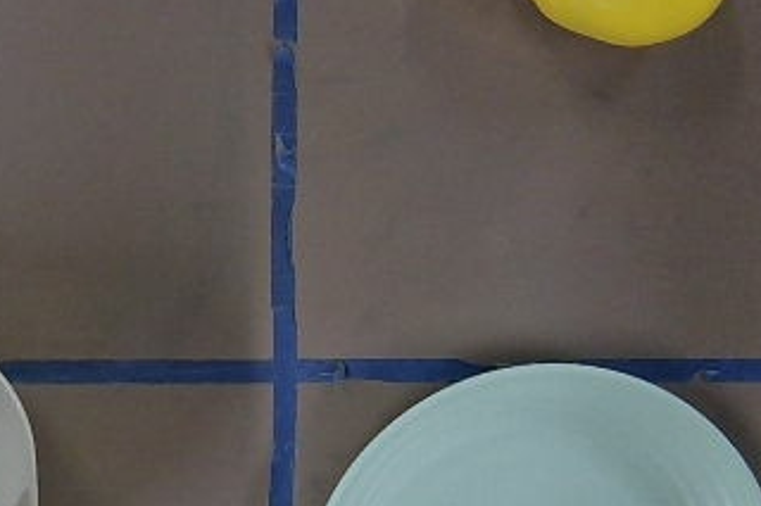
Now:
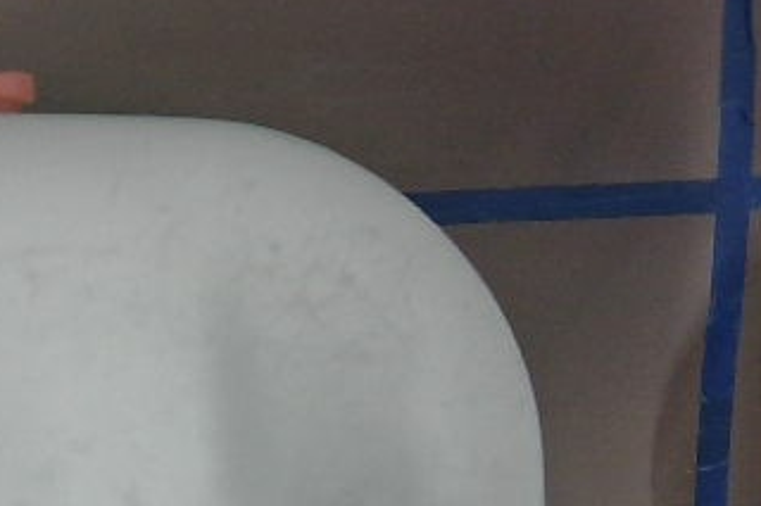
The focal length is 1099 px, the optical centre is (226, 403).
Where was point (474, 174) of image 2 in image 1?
[102, 349]
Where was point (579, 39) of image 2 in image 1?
[172, 260]
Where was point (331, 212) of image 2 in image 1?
out of view
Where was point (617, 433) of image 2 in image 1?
out of view
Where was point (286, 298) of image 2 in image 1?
out of view
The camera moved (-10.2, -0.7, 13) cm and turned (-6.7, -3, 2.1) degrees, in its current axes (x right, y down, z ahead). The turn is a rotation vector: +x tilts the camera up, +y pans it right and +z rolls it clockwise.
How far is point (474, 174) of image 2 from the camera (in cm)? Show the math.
In image 1: (102, 349)
Lens distortion: small
Without the rotation = (102, 349) rotated by (6.7, 3, -2.1) degrees = (155, 223)
Parallax in x = 155 - 474 = -319 px
Pixels from centre = 155 - 226 = -71 px
Depth = (focal length * move right - pixels from centre * move ahead) / parallax = (1099 * (-10.2) - (-71) * 13) / (-319) = (-11209.8 - (-923)) / (-319) = -10286.8 / (-319) = 32.2 cm
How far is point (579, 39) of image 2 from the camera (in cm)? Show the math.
In image 1: (172, 260)
Lens distortion: small
Without the rotation = (172, 260) rotated by (6.7, 3, -2.1) degrees = (221, 128)
Parallax in x = 221 - 579 = -358 px
Pixels from centre = 221 - 226 = -5 px
Depth = (focal length * move right - pixels from centre * move ahead) / parallax = (1099 * (-10.2) - (-5) * 13) / (-358) = (-11209.8 - (-65)) / (-358) = -11144.8 / (-358) = 31.1 cm
